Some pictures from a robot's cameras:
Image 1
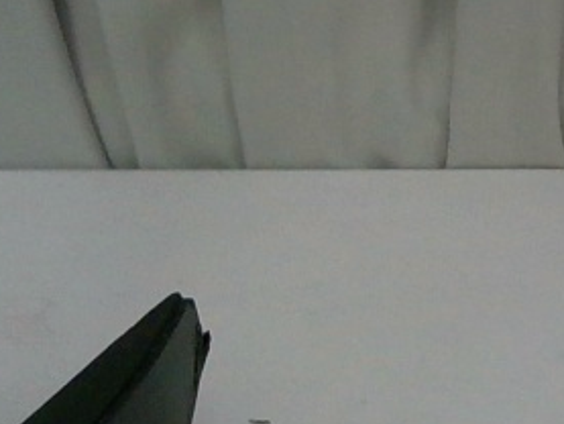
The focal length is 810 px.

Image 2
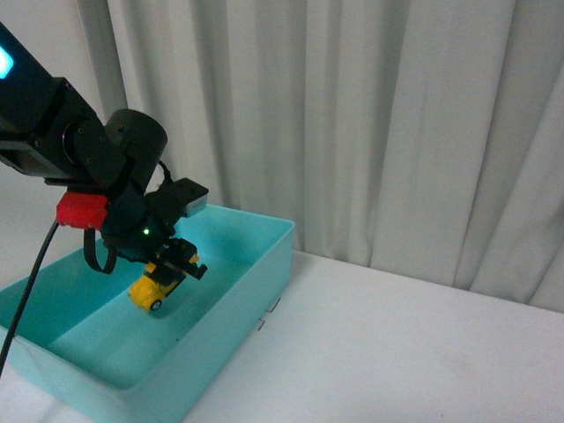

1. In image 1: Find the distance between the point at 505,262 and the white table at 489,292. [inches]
1.1 in
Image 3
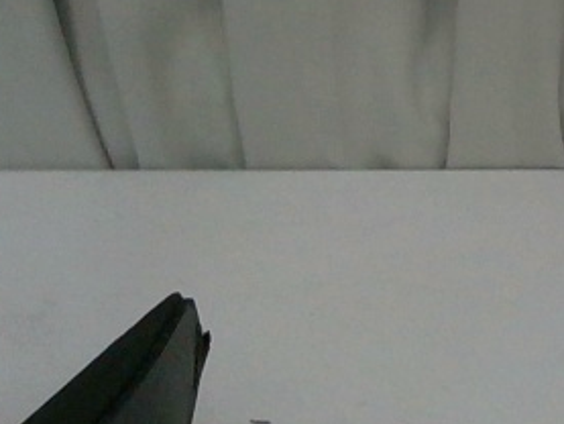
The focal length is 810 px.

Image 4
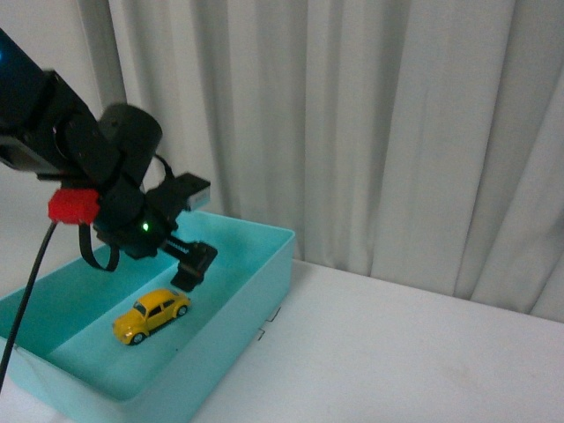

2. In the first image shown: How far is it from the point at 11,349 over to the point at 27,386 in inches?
1.2 in
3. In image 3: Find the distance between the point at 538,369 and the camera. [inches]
16.3 in
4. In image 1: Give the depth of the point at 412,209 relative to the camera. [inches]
20.7 in
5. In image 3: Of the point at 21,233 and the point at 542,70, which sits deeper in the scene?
the point at 21,233
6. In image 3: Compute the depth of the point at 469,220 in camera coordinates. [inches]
20.1 in
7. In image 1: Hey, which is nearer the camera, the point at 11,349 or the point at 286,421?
the point at 286,421
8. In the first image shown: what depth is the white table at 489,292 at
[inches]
18.1 in
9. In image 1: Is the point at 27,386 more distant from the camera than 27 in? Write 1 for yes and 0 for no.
0
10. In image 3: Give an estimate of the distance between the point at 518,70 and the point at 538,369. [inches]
7.0 in
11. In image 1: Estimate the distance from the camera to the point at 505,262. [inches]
18.8 in
